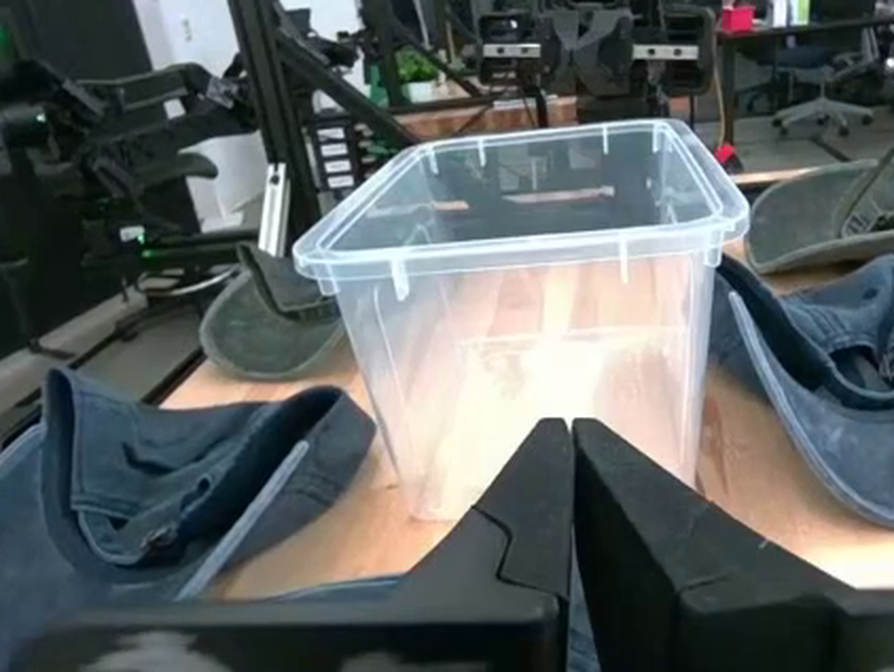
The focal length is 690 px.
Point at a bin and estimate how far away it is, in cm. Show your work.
Location: (520, 278)
Endpoints: (349, 344), (710, 290)
Size in the image = sqrt((710 - 349)^2 + (344 - 290)^2) = 365 px
Actual size: about 15.4 cm
Distance from the camera = focal length * actual size / size in the image = 690 * 15.4 / 365 = 29.1 cm
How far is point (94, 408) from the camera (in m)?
0.382
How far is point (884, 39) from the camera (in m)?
4.226
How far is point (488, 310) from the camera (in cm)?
28.7
